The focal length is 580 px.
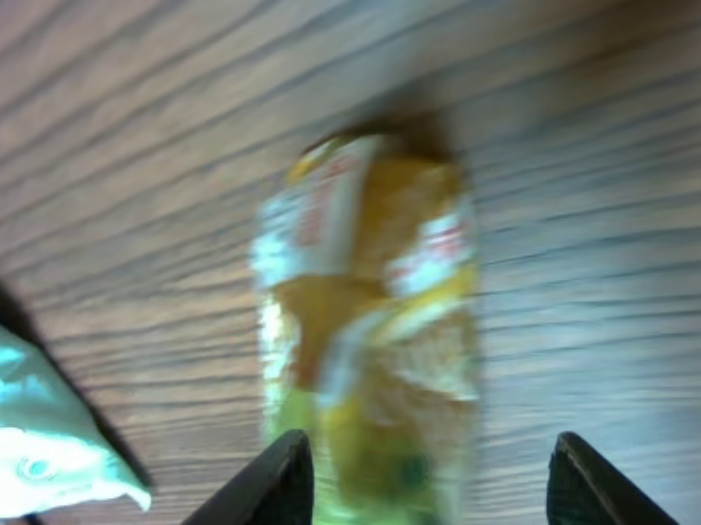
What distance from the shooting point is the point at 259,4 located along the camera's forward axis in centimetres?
12.0

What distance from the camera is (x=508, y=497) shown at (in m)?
0.186

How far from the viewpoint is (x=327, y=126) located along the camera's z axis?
0.431 feet

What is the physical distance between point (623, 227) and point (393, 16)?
6.8cm

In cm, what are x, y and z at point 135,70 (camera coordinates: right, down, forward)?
(-4.8, -4.4, 13.7)

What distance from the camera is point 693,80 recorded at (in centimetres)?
10.3

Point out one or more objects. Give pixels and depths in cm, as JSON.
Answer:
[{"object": "blurred packet", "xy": [371, 327], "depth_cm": 10.6}]

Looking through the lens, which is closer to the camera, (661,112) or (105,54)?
(661,112)

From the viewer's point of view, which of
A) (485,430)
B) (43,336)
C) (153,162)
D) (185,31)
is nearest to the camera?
(185,31)

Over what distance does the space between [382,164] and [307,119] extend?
28 mm

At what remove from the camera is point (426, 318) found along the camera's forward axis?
112mm

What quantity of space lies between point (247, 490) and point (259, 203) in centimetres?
8.6

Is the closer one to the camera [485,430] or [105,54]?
[105,54]

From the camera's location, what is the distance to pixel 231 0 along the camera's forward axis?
12.2cm

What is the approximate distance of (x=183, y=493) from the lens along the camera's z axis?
0.776ft

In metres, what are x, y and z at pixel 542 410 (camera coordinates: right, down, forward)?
(0.055, 0.043, 0.160)

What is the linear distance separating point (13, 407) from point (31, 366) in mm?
13

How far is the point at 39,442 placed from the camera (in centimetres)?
20.2
